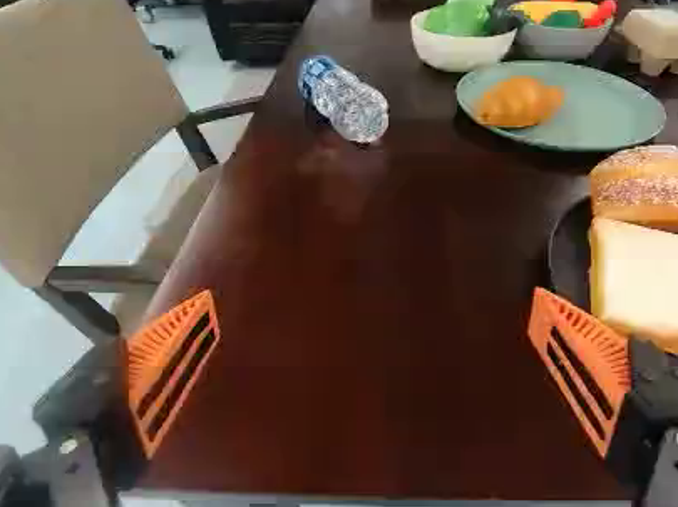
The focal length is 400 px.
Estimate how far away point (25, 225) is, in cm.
48.3
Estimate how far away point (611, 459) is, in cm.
12.2
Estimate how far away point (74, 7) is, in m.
0.546
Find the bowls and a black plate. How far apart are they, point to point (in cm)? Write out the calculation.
Bowls: at (457, 51), depth ≈ 58.6 cm
Black plate: at (568, 256), depth ≈ 32.0 cm
Difference across the image ≈ 27.9 cm
Depth difference = 58.6 − 32.0 = 26.6 cm
Distance = √(difference across the image² + depth difference²) = √(27.9² + 26.6²) = 38.5 cm
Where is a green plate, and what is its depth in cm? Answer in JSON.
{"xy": [610, 112], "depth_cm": 51.2}
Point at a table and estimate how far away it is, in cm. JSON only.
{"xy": [382, 256], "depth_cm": 32.7}
